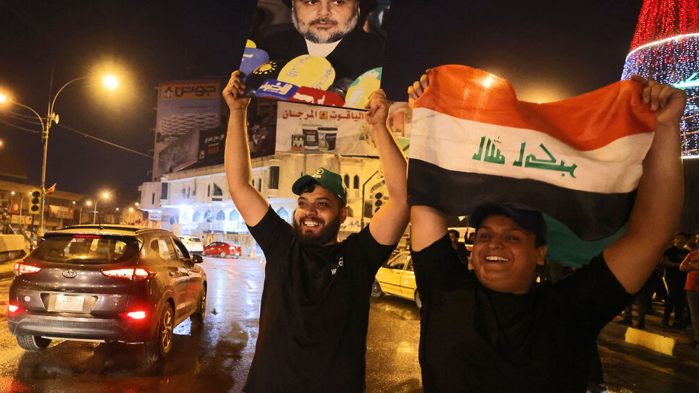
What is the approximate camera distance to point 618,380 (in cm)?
705

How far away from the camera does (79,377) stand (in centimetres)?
571

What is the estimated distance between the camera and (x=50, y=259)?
20.3 feet

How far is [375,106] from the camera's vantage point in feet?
8.37

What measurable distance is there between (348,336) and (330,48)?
160cm

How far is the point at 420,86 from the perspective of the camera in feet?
7.40

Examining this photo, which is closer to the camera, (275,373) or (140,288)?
(275,373)

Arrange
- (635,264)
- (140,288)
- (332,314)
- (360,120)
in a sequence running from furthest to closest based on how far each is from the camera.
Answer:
(360,120), (140,288), (332,314), (635,264)

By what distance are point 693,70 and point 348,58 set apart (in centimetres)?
2397

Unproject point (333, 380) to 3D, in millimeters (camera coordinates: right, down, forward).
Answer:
(-73, 793, 2230)

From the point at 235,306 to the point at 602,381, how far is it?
26.8 ft

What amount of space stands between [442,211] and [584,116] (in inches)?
28.6

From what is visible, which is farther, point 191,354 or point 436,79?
point 191,354

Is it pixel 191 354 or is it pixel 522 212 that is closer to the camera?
pixel 522 212

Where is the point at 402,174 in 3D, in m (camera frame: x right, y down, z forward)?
(0.25, -0.11, 2.46)

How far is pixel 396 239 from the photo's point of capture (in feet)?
8.24

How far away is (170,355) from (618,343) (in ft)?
26.8

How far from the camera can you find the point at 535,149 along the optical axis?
2062 mm

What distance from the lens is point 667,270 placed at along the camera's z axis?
10941mm

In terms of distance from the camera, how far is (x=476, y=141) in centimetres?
209

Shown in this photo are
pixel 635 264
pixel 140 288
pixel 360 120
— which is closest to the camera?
pixel 635 264

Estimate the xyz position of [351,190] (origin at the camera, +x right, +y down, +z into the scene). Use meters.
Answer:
(0.20, -0.54, 47.87)

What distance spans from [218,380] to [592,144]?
5.17 m
